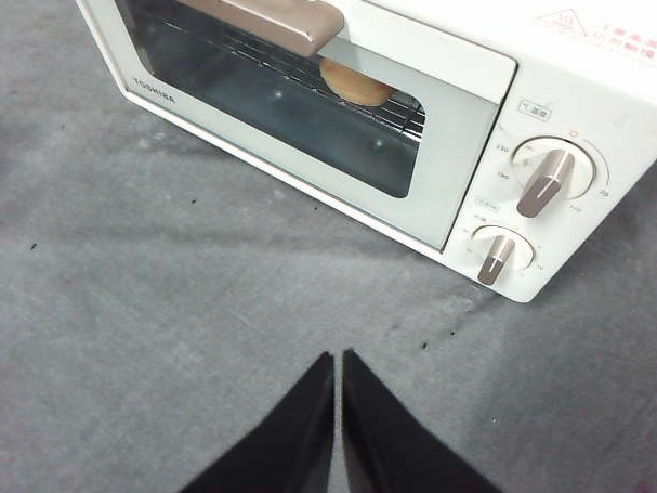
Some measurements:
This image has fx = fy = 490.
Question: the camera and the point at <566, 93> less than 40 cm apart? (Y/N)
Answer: Y

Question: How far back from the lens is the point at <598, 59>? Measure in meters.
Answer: roughly 0.186 m

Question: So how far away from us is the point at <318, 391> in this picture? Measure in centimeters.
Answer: roughly 9.7 cm

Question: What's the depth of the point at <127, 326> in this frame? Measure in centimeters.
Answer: roughly 34.9 cm

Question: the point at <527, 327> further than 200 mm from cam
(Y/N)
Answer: Y

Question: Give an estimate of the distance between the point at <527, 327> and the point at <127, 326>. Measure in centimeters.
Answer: roughly 28.5 cm

